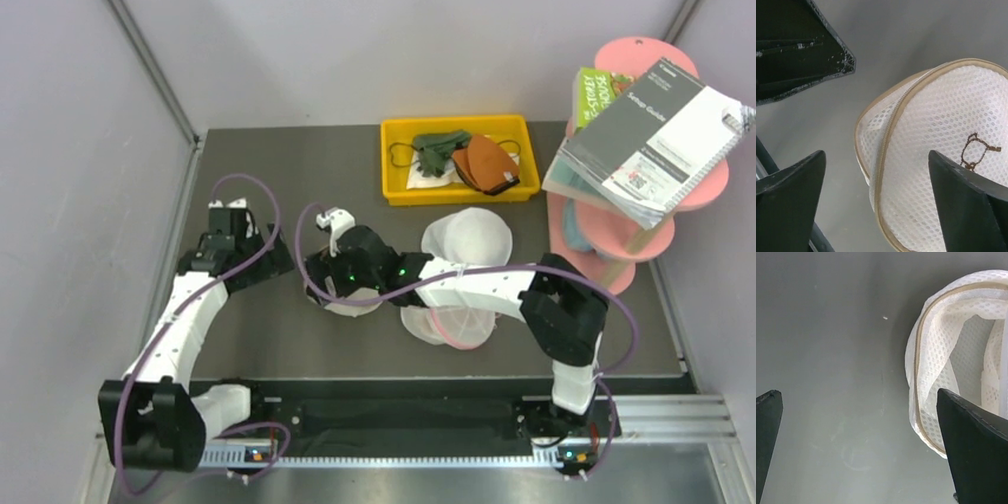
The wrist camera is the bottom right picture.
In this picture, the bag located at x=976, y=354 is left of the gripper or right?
Right for the bag located at x=976, y=354.
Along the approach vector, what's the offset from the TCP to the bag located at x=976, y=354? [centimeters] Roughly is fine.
Roughly 11 cm.
